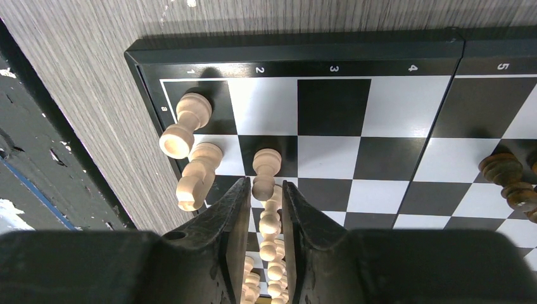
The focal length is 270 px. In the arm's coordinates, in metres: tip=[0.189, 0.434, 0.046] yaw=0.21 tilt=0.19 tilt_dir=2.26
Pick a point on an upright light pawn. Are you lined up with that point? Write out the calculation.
Upright light pawn: pixel (266, 166)
Spot straight below the gripper: (264, 183)
Offset right in the image: about 0.001 m
Offset up in the image: about 0.009 m
Image right, in the arm's axes = (cos(yaw), sin(yaw)) = (cos(0.21), sin(0.21)) = (0.978, 0.208)
Image up, in the arm's axes = (-sin(yaw), cos(yaw)) = (-0.208, 0.978)
Move = offset right * image right + offset up * image up = 0.001 * (0.978, 0.208) + 0.009 * (-0.208, 0.978) = (-0.001, 0.009) m
New position = tip + move = (0.189, 0.434) + (-0.001, 0.009) = (0.188, 0.443) m
Length of the move = sqrt((-0.001)^2 + 0.009^2) = 0.009 m
Lined up (within 0.02 m)? 0.009 < 0.02, so yes
